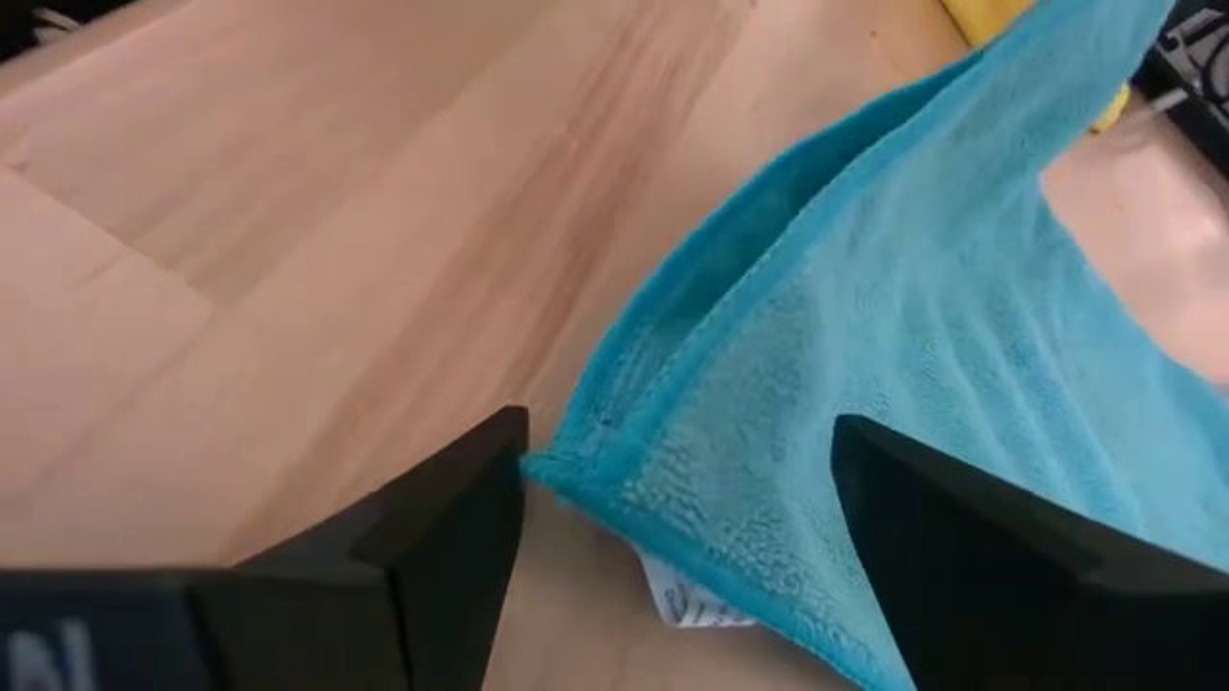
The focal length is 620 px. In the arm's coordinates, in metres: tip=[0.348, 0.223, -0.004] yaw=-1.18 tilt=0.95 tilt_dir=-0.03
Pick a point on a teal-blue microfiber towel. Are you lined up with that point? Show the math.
Teal-blue microfiber towel: at (880, 290)
Where the gripper would land if lowered vertically: (659, 454)
Error right in the picture ≈ 0.073 m
Error up in the picture ≈ 0.056 m
Picture right, in the arm's axes = (cos(yaw), sin(yaw)) = (cos(-1.18), sin(-1.18)) = (0.381, -0.925)
Picture up, in the arm's axes = (-sin(yaw), cos(yaw)) = (0.925, 0.381)
Move = error right × picture right + error up × picture up = 0.073 × (0.381, -0.925) + 0.056 × (0.925, 0.381) = (0.080, -0.046) m
Goal = tip + move = (0.348, 0.223) + (0.080, -0.046) = (0.428, 0.177) m
Length of the move = √(0.080² + (-0.046)²) = 0.092 m
Lined up (within 0.02 m)? 0.092 ≥ 0.02, so no
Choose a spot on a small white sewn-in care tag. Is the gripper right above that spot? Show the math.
Small white sewn-in care tag: at (688, 605)
Where the gripper would land if lowered vertically: (659, 454)
Error right in the picture ≈ 0.008 m
Error up in the picture ≈ -0.025 m
Picture right, in the arm's axes = (cos(yaw), sin(yaw)) = (cos(-1.18), sin(-1.18)) = (0.381, -0.925)
Picture up, in the arm's axes = (-sin(yaw), cos(yaw)) = (0.925, 0.381)
Move = error right × picture right + error up × picture up = 0.008 × (0.381, -0.925) + (-0.025) × (0.925, 0.381) = (-0.020, -0.017) m
Goal = tip + move = (0.348, 0.223) + (-0.020, -0.017) = (0.328, 0.206) m
Length of the move = √((-0.020)² + (-0.017)²) = 0.026 m
Lined up (within 0.02 m)? 0.026 ≥ 0.02, so no
